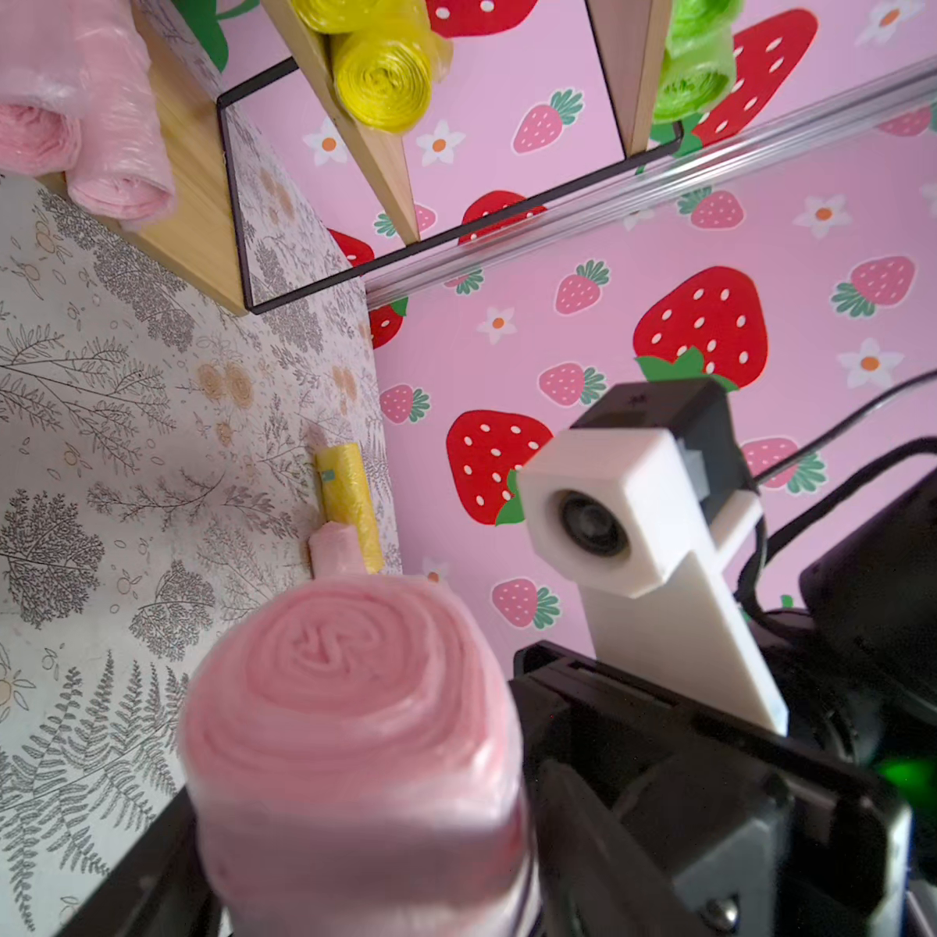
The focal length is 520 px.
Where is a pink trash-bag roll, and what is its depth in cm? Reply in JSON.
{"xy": [350, 724], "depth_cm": 7.0}
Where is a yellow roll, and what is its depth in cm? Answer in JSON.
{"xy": [340, 463], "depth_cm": 54.7}
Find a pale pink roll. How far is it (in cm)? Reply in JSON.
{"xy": [121, 183], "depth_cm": 29.4}
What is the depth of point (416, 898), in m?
0.069
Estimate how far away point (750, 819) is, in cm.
9.7
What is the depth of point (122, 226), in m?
0.338
